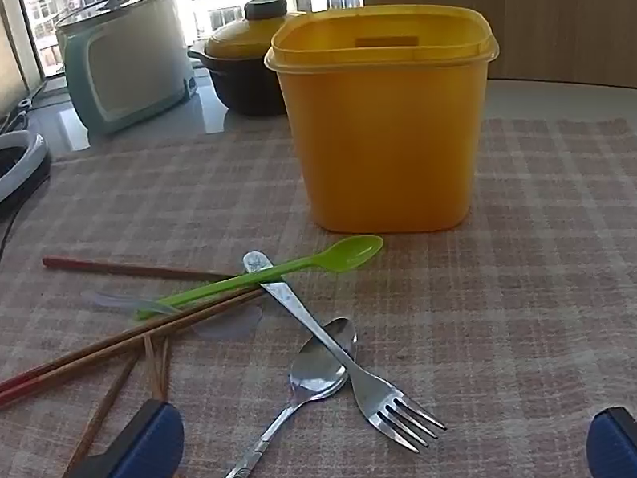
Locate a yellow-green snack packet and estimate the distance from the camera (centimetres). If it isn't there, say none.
none
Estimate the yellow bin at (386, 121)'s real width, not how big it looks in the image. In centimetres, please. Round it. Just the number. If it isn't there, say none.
12
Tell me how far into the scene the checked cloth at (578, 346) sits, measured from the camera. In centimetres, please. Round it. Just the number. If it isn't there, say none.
27
